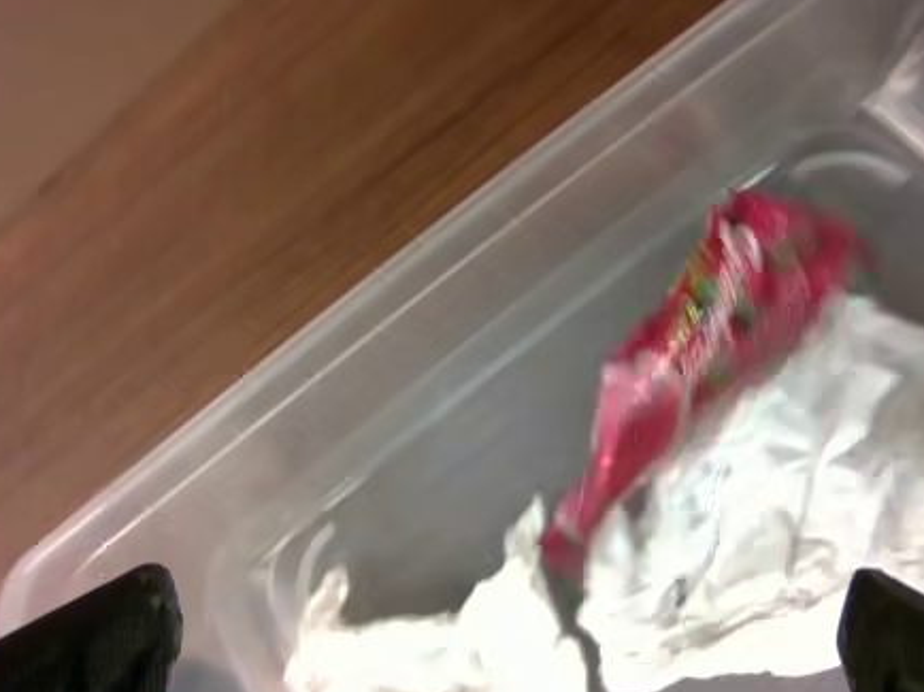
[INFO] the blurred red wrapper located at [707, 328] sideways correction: Right 0.056 m.
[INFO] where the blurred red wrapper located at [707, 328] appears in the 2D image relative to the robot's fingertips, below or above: Above.
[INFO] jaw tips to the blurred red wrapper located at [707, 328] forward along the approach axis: 0.110 m.
